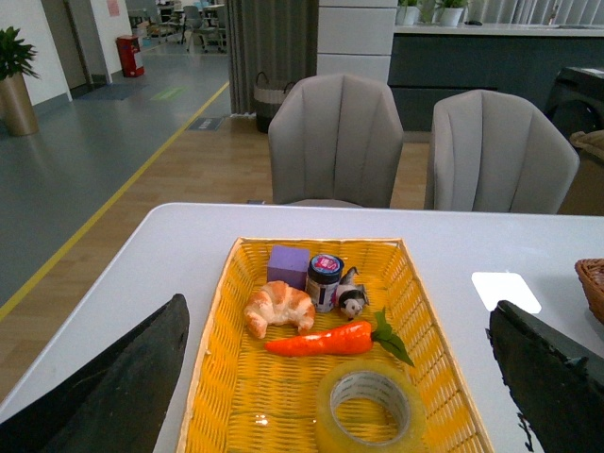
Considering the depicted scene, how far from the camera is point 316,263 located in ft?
1.697

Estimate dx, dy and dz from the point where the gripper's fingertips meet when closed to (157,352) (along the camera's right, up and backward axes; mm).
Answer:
(-40, -5, 20)

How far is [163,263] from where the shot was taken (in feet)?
2.192

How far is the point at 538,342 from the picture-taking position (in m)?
0.081

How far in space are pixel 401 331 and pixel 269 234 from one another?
1.105ft

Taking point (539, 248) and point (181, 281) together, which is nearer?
point (181, 281)

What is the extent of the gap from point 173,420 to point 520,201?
109.8 centimetres

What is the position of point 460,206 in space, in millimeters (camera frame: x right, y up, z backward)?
(465, 73, -1100)

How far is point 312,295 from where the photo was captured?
530 mm

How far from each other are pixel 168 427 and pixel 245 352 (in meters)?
0.122

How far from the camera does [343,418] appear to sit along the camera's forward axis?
41.5 cm

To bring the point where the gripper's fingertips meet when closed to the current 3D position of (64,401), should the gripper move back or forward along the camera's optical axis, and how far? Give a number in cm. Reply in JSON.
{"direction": "back", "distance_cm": 3.8}

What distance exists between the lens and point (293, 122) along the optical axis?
1.156m

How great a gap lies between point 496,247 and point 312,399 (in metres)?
0.494

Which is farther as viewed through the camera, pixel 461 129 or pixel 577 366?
pixel 461 129

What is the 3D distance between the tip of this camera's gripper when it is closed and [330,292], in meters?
0.426

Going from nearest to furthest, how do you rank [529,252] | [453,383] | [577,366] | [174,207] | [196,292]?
[577,366], [453,383], [196,292], [529,252], [174,207]

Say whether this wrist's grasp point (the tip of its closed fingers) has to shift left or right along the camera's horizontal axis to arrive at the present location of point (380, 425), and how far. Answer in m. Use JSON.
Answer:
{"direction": "right", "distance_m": 0.078}

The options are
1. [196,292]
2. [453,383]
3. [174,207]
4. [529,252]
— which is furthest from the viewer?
[174,207]

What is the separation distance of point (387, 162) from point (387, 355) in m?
0.757

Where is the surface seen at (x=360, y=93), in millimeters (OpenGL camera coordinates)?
(174, 408, -1117)

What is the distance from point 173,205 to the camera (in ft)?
2.822

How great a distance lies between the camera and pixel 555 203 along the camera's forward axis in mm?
1066

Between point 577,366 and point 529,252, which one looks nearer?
point 577,366

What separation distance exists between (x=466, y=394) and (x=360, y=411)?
0.382 feet

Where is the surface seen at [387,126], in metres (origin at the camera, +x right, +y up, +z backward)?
(0.250, 0.303, -1.093)

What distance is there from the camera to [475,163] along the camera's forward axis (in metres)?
1.073
